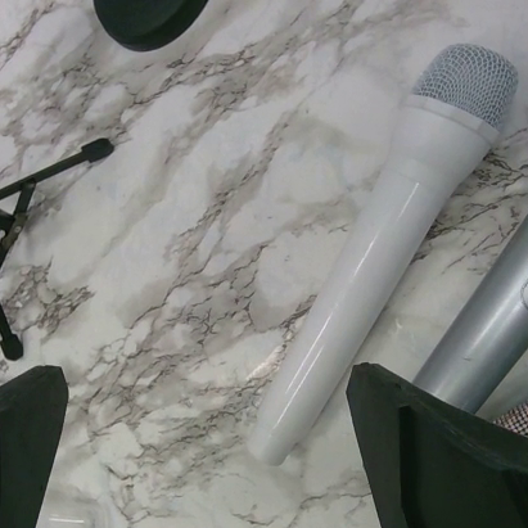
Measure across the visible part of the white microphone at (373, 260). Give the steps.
True size ≈ 23.1 cm
Opposite edges: (262, 461), (490, 50)
Apparent size = sqrt((490 - 262)^2 + (461 - 50)^2) = 470 px
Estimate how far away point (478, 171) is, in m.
0.255
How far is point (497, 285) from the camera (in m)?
0.221
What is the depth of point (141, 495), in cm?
36.5
